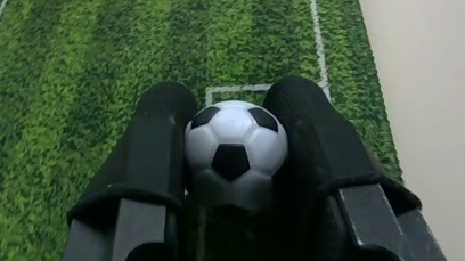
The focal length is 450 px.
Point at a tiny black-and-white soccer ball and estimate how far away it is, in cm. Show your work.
Location: (234, 154)
Edges: (228, 204), (241, 102)
Apparent size = √((241 - 228)² + (204 - 102)²) = 103 px
Real size ≈ 1.8 cm
Distance = focal length × real size / apparent size = 450 × 1.8 / 103 = 7.9 cm
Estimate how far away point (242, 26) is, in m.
0.130
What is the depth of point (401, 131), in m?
0.102
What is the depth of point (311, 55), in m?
0.119
